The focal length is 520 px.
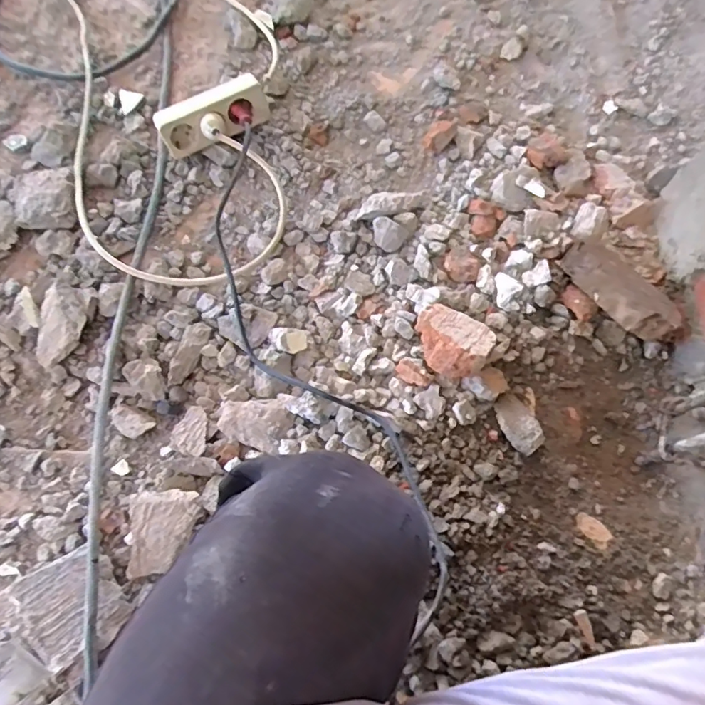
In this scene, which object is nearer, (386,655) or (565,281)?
(386,655)

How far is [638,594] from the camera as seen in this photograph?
0.599 meters

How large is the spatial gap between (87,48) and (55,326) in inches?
20.24

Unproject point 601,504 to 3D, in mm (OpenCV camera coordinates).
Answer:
(306, 187, 645)

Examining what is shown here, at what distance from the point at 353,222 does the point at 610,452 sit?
1.512 ft

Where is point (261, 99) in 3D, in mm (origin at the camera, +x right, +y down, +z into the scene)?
(-129, -359, 743)

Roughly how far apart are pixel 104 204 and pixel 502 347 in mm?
582

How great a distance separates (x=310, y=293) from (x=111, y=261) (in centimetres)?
26.9

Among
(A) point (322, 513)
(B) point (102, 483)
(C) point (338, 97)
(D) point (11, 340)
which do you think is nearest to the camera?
(A) point (322, 513)

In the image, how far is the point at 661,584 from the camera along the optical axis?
1.988 feet

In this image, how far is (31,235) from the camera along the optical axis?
0.727 m

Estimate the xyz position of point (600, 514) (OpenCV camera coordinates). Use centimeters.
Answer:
(30.3, 19.8, 64.1)

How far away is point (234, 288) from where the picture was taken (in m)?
0.680

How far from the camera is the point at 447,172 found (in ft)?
2.592

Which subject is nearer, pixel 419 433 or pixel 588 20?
pixel 419 433

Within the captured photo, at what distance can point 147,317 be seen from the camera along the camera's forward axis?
2.310ft

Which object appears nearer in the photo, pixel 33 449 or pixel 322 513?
pixel 322 513

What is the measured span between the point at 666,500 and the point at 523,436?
20.8 cm

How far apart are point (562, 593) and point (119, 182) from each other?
0.780 m

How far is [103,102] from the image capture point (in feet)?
2.638

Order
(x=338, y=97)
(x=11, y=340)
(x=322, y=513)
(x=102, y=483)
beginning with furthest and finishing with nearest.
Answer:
(x=338, y=97)
(x=11, y=340)
(x=102, y=483)
(x=322, y=513)

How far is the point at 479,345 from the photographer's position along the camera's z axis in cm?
61.2

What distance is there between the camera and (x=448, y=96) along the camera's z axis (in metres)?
0.831
